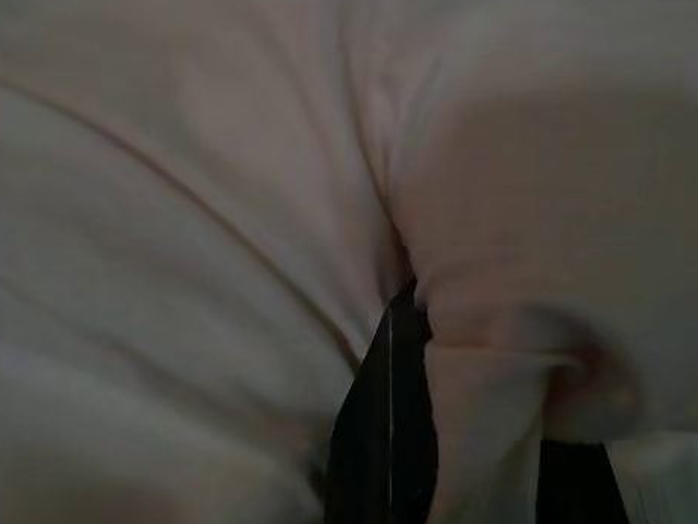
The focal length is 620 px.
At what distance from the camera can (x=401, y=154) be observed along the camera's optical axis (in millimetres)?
104

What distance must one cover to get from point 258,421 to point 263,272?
2.6 cm

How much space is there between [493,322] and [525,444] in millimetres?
13

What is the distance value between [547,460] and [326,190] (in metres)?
0.061

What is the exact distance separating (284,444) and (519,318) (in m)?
0.038

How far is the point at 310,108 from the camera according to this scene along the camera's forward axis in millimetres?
118

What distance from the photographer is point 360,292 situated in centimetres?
9.8

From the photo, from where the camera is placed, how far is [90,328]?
0.097 m

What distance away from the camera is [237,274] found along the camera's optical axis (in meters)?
0.103

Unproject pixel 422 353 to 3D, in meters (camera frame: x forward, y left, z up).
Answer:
(0.071, -0.008, -0.010)

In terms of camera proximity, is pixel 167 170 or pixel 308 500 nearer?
pixel 308 500

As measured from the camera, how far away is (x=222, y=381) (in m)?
0.093

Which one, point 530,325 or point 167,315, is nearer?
point 530,325

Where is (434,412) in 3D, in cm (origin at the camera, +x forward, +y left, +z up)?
(6.7, -0.9, -1.6)

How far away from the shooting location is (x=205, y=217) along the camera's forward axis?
0.109m

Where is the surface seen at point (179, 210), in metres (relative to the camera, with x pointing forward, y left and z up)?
(0.109, 0.029, 0.009)

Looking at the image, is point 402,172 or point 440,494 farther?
point 402,172

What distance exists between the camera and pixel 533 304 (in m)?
0.068

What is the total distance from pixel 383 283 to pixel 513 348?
0.033 metres

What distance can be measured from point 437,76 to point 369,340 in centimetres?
4.8

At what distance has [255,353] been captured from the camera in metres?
0.096
